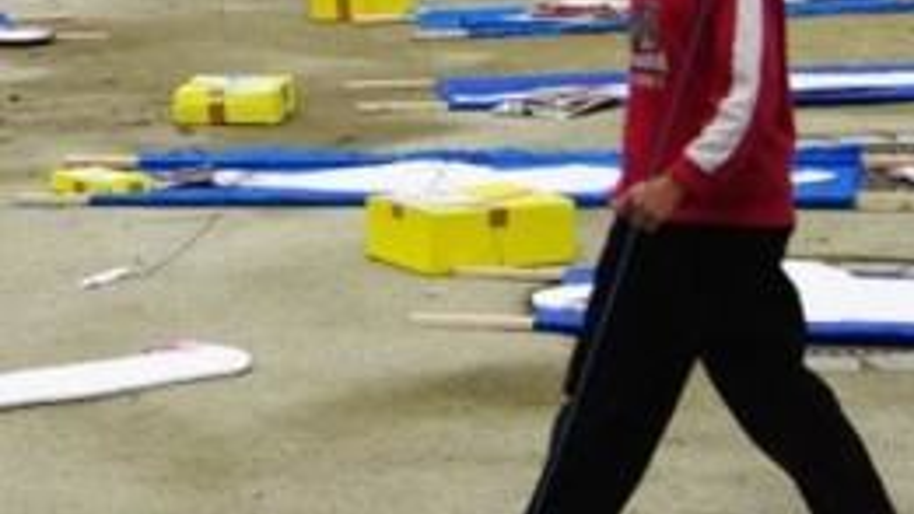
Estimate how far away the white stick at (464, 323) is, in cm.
760.9
